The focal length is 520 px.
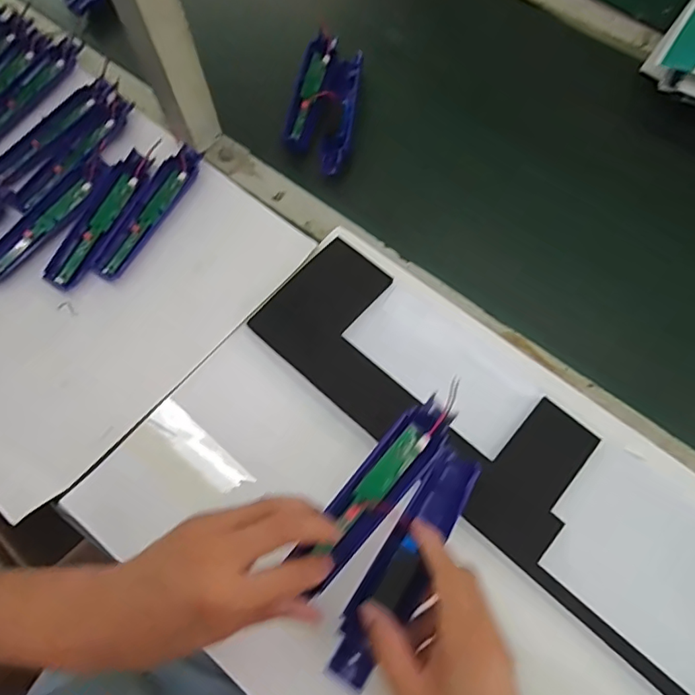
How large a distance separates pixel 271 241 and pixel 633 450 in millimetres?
397

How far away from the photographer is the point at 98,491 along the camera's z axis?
1.461ft

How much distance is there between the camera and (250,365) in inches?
20.01

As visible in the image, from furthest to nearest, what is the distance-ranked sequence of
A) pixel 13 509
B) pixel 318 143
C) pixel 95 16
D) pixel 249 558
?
pixel 95 16
pixel 318 143
pixel 13 509
pixel 249 558

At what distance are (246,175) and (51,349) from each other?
27.0 cm

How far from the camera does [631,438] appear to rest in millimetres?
464

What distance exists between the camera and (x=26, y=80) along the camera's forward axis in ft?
2.014

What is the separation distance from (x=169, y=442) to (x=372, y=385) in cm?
20.4

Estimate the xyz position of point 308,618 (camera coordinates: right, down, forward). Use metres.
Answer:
(-0.024, 0.169, 0.322)

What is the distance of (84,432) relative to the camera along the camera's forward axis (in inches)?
18.10

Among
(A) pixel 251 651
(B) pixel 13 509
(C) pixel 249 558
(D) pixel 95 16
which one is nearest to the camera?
(C) pixel 249 558

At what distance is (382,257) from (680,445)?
1.072 feet

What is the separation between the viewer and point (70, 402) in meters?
0.476

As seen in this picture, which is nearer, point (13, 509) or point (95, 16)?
point (13, 509)

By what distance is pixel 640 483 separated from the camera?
0.456m

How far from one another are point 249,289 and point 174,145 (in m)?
0.189

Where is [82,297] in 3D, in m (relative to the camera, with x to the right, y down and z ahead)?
(-0.264, -0.050, 0.515)

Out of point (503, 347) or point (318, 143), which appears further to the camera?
point (318, 143)

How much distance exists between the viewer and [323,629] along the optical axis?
1.054 feet

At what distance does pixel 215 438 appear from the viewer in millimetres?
493

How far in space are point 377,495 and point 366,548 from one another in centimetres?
3.7

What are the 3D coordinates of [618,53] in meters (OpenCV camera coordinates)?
(0.340, -0.369, 0.651)

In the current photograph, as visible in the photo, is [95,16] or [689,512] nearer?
[689,512]
